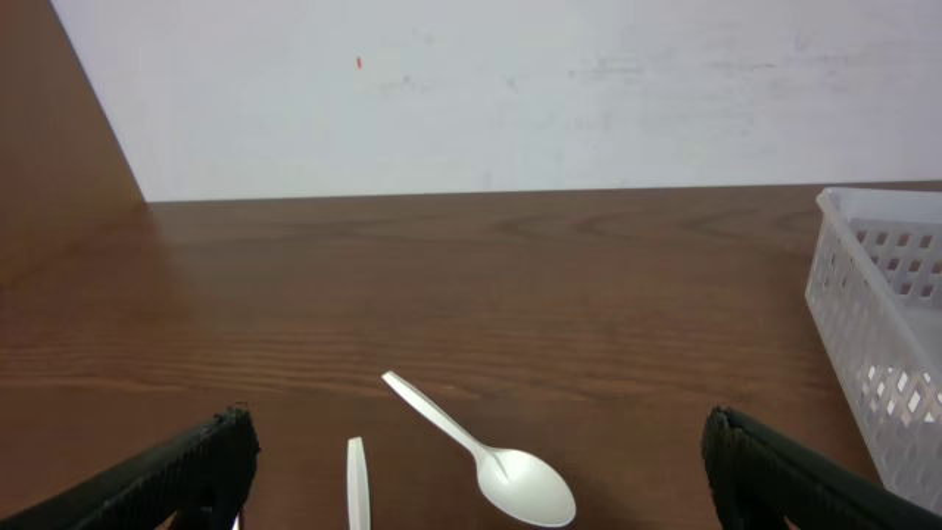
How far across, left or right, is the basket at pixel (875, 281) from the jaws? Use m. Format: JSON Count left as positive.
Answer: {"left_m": -0.217}
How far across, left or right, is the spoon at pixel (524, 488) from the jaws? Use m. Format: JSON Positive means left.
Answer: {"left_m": -0.027}
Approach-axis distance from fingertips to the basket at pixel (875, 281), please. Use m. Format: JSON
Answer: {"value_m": 0.156}
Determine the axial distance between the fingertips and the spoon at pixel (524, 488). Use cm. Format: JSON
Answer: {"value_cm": 10.7}
